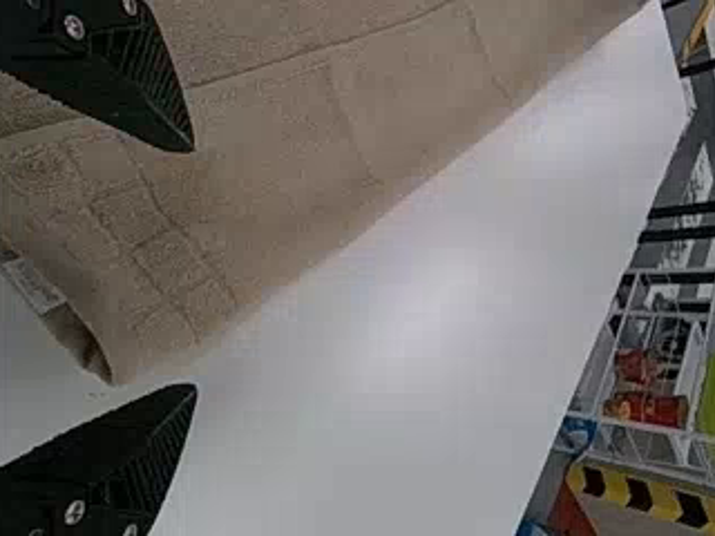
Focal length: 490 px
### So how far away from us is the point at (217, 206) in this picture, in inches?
11.6 in

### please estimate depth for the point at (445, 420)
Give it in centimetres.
40.7 cm

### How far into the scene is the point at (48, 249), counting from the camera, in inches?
8.7 in

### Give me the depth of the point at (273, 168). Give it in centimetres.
30.6 cm

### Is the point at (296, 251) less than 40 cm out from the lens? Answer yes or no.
yes

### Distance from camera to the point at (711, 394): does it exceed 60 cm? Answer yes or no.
yes

